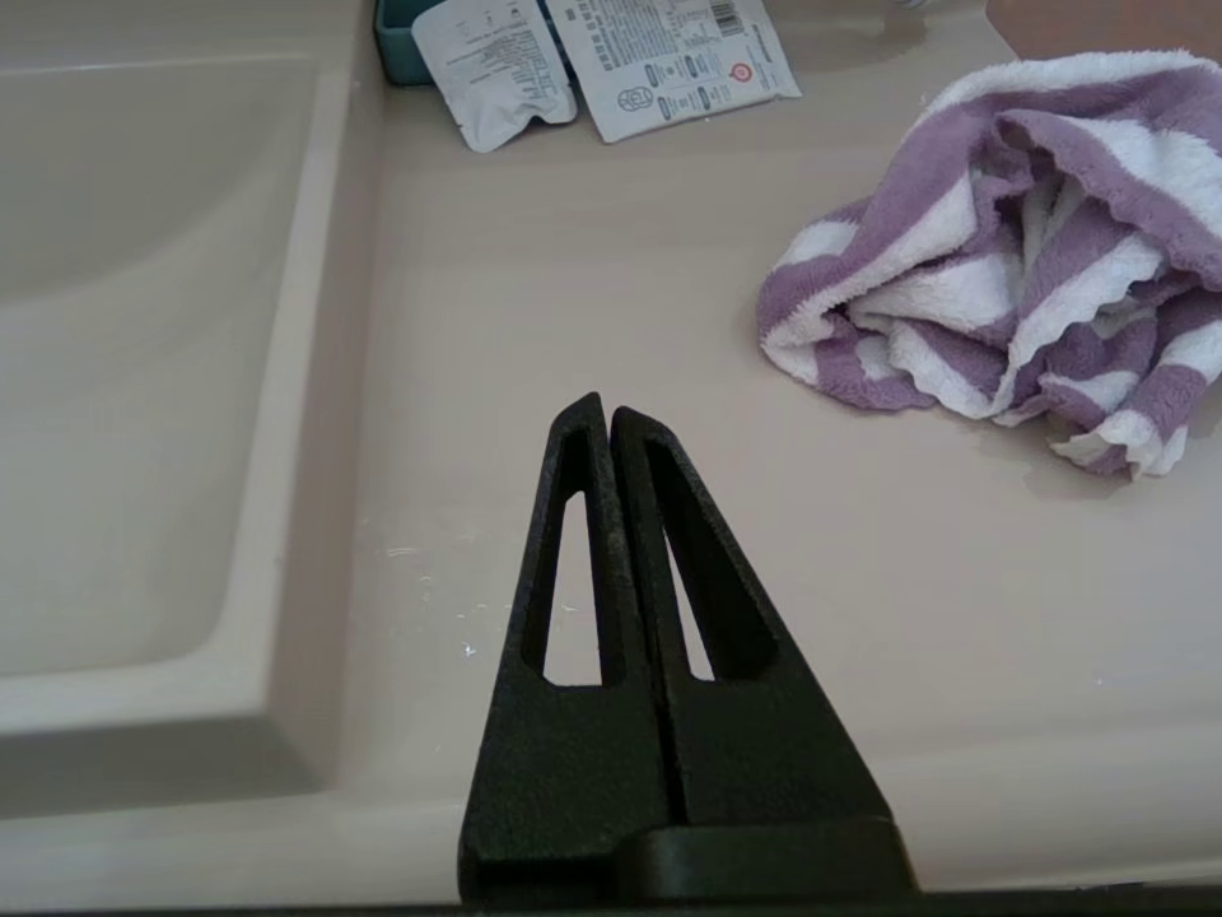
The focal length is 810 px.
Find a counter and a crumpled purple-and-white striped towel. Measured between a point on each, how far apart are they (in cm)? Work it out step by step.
Counter: pixel (553, 319), depth ≈ 33.5 cm
Crumpled purple-and-white striped towel: pixel (1060, 268), depth ≈ 27.8 cm
Gap in the image plane ≈ 17.8 cm
Depth gap = 33.5 − 27.8 = 5.7 cm
Total distance = √(gap in the image plane² + depth gap²) = √(17.8² + 5.7²) = 18.7 cm
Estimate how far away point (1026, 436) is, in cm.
29.4
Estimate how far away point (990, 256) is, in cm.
29.6
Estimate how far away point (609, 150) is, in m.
0.400
